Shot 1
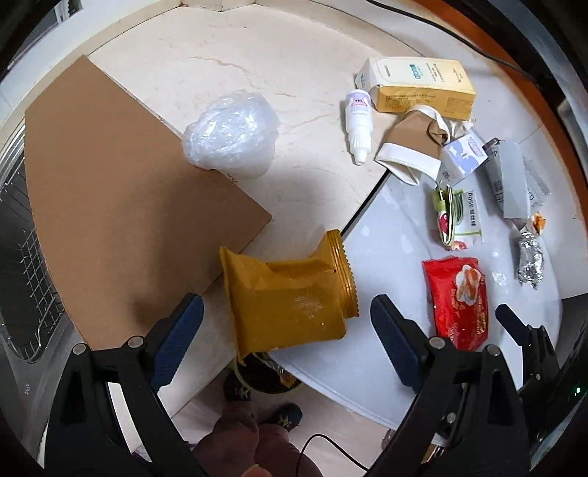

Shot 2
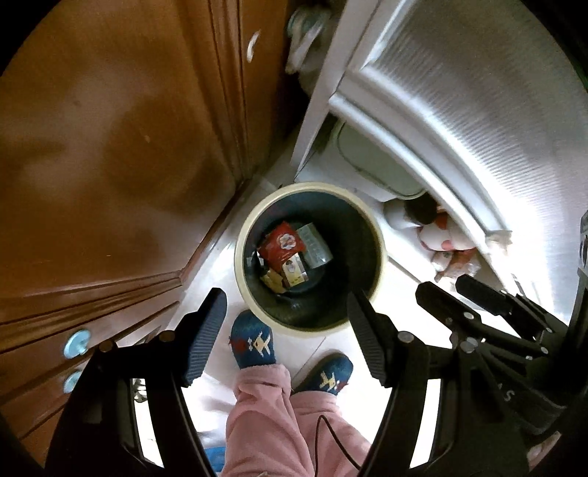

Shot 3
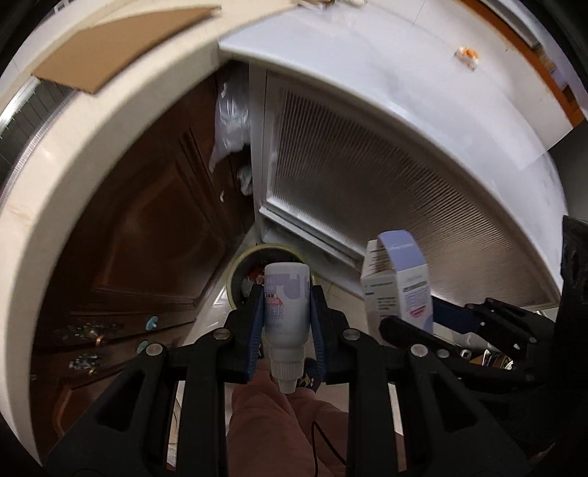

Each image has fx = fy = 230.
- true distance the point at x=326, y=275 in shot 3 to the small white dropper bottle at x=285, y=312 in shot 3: 26.2 inches
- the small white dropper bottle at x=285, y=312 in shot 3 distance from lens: 4.6 inches
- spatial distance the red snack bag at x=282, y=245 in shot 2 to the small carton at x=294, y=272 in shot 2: 2.9 inches
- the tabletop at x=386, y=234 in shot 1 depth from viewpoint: 7.4 inches
